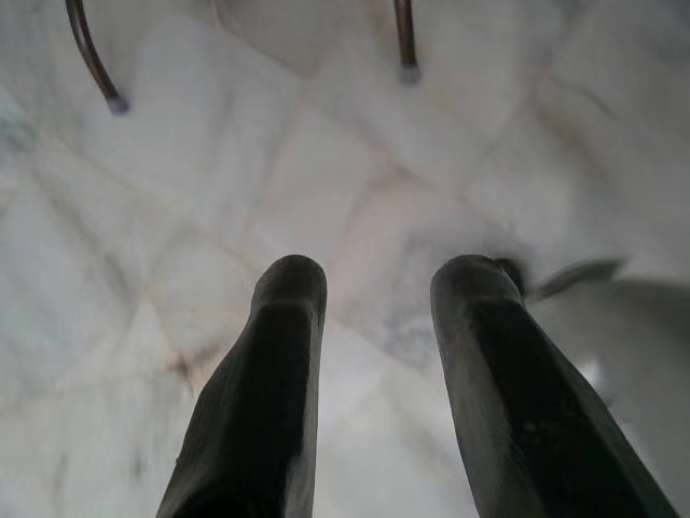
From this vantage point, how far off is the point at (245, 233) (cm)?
About 63.8 cm.
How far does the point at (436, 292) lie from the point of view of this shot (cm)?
The camera is 10.0 cm from the point at (436, 292).
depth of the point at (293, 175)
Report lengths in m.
The camera is 0.614 m from the point at (293, 175).
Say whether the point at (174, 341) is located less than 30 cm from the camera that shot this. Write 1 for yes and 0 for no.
0
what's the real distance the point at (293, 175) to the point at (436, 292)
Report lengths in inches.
Approximately 21.1 in.
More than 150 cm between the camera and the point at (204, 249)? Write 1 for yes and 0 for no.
0
